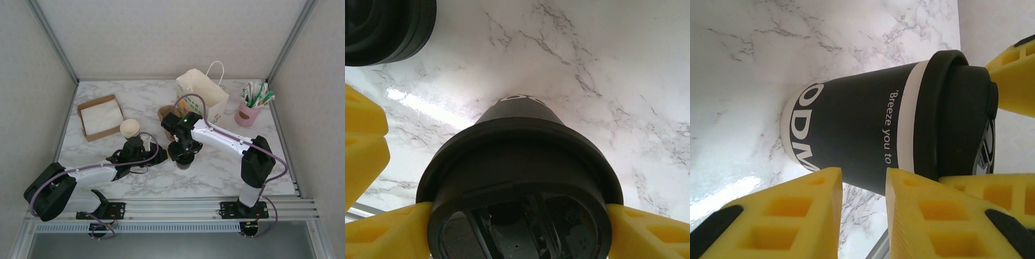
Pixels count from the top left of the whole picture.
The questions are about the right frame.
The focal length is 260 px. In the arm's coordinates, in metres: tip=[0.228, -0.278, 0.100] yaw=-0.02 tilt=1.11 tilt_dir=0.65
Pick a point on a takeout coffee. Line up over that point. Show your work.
Takeout coffee: pixel (864, 128)
Where the gripper would land: (729, 157)
Error right in the picture: about 0.024 m
Error up in the picture: about 0.017 m
Picture right, in the arm's axes = (cos(yaw), sin(yaw)) = (cos(-0.02), sin(-0.02)) = (1.000, -0.020)
Picture up, in the arm's axes = (-sin(yaw), cos(yaw)) = (0.020, 1.000)
Move = error right * picture right + error up * picture up = 0.024 * (1.000, -0.020) + 0.017 * (0.020, 1.000) = (0.024, 0.017) m
New position = tip + move = (0.228, -0.278) + (0.024, 0.017) = (0.252, -0.261) m
Length of the move = sqrt(0.024^2 + 0.017^2) = 0.029 m
Already lined up (within 0.02 m)? 0.029 >= 0.02, so no
